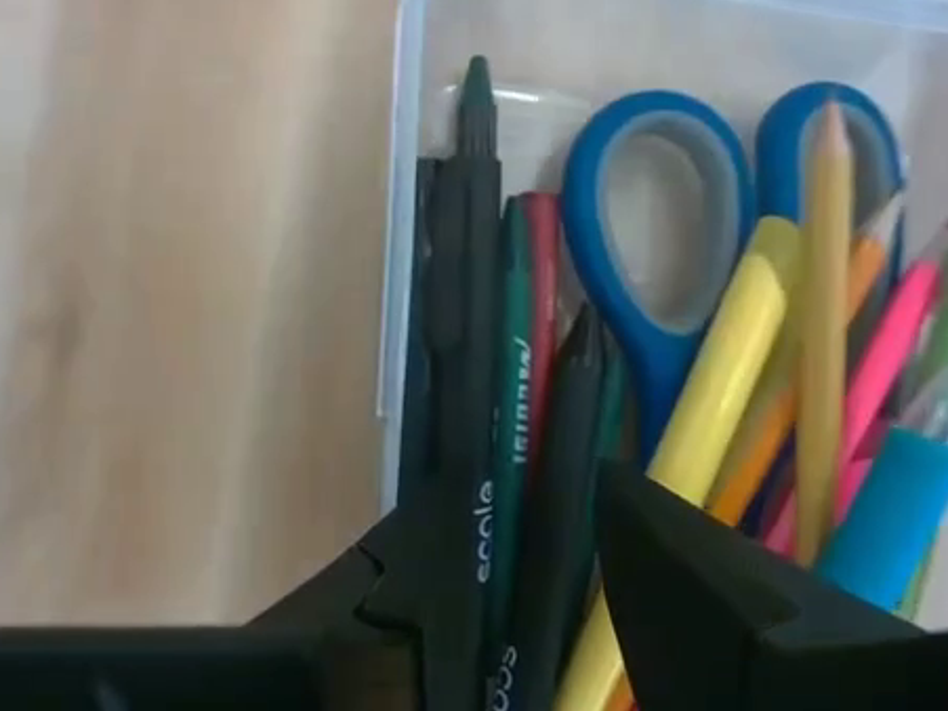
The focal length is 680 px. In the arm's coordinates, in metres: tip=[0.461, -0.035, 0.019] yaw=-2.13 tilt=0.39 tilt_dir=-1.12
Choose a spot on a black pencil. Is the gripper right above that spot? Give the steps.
Black pencil: pixel (564, 432)
Going straight down, the gripper lands at: (515, 472)
Offset right in the image ≈ 0.010 m
Offset up in the image ≈ 0.007 m
Image right, in the arm's axes = (cos(yaw), sin(yaw)) = (cos(-2.13), sin(-2.13)) = (-0.531, -0.848)
Image up, in the arm's axes = (-sin(yaw), cos(yaw)) = (0.848, -0.531)
Move = offset right × image right + offset up × image up = 0.010 × (-0.531, -0.848) + 0.007 × (0.848, -0.531) = (0.001, -0.012) m
Goal = tip + move = (0.461, -0.035) + (0.001, -0.012) = (0.462, -0.047) m
Distance to move = √(0.001² + (-0.012)²) = 0.012 m
Lined up (within 0.02 m)? 0.012 < 0.02, so yes
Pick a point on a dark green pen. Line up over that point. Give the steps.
Dark green pen: pixel (516, 335)
Going straight down, the gripper lands at: (515, 472)
Offset right in the image ≈ 0.001 m
Offset up in the image ≈ 0.025 m
Image right, in the arm's axes = (cos(yaw), sin(yaw)) = (cos(-2.13), sin(-2.13)) = (-0.531, -0.848)
Image up, in the arm's axes = (-sin(yaw), cos(yaw)) = (0.848, -0.531)
Move = offset right × image right + offset up × image up = 0.001 × (-0.531, -0.848) + 0.025 × (0.848, -0.531) = (0.021, -0.014) m
Goal = tip + move = (0.461, -0.035) + (0.021, -0.014) = (0.482, -0.049) m
Distance to move = √(0.021² + (-0.014)²) = 0.025 m
Lined up already (within 0.02 m)? 0.025 ≥ 0.02, so no
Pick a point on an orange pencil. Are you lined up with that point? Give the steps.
Orange pencil: pixel (867, 266)
Going straight down, the gripper lands at: (515, 472)
Offset right in the image ≈ 0.071 m
Offset up in the image ≈ 0.039 m
Image right, in the arm's axes = (cos(yaw), sin(yaw)) = (cos(-2.13), sin(-2.13)) = (-0.531, -0.848)
Image up, in the arm's axes = (-sin(yaw), cos(yaw)) = (0.848, -0.531)
Move = offset right × image right + offset up × image up = 0.071 × (-0.531, -0.848) + 0.039 × (0.848, -0.531) = (-0.005, -0.081) m
Goal = tip + move = (0.461, -0.035) + (-0.005, -0.081) = (0.456, -0.116) m
Distance to move = √((-0.005)² + (-0.081)²) = 0.081 m
Lined up (within 0.02 m)? 0.081 ≥ 0.02, so no
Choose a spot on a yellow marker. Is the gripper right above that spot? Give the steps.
Yellow marker: pixel (722, 388)
Going straight down, the gripper lands at: (515, 472)
Offset right in the image ≈ 0.038 m
Offset up in the image ≈ 0.015 m
Image right, in the arm's axes = (cos(yaw), sin(yaw)) = (cos(-2.13), sin(-2.13)) = (-0.531, -0.848)
Image up, in the arm's axes = (-sin(yaw), cos(yaw)) = (0.848, -0.531)
Move = offset right × image right + offset up × image up = 0.038 × (-0.531, -0.848) + 0.015 × (0.848, -0.531) = (-0.007, -0.040) m
Goal = tip + move = (0.461, -0.035) + (-0.007, -0.040) = (0.454, -0.075) m
Distance to move = √((-0.007)² + (-0.040)²) = 0.041 m
Lined up (within 0.02 m)? 0.041 ≥ 0.02, so no
